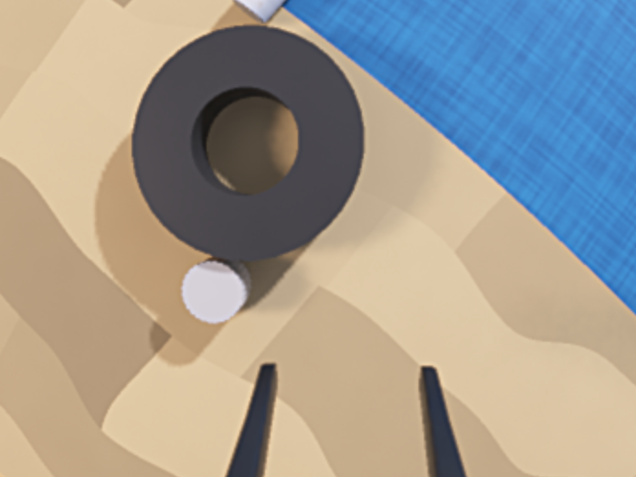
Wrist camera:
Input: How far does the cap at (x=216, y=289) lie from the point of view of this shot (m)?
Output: Around 0.161 m.
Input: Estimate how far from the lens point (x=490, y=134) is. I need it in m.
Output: Approximately 0.169 m.
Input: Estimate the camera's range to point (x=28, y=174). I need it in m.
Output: Looks like 0.177 m.
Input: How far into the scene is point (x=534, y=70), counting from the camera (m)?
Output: Roughly 0.166 m from the viewpoint.
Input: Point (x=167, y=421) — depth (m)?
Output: Approximately 0.183 m.
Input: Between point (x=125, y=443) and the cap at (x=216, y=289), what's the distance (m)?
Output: 0.079 m or so.
